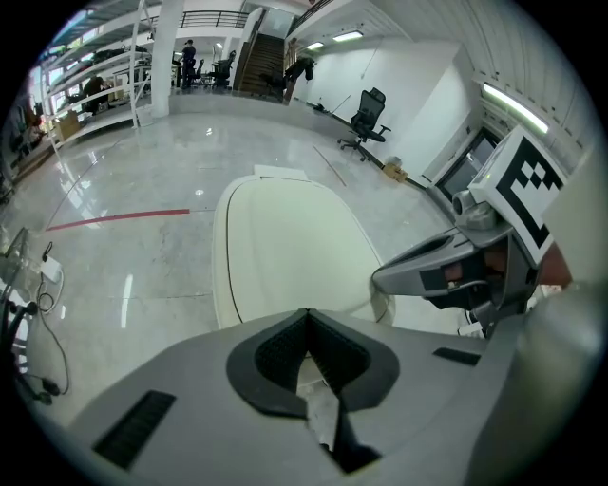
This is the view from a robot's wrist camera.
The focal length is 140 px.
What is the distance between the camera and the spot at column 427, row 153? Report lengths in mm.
Roughly 2087 mm.
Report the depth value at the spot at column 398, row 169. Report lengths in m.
Somewhere near 2.117 m.
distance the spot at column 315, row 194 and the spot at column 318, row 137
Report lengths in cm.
roughly 244.8 cm
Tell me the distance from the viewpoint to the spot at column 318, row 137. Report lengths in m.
That's 2.031 m.
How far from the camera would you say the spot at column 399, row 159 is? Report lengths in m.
About 2.071 m from the camera.
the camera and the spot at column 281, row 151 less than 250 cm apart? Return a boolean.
true
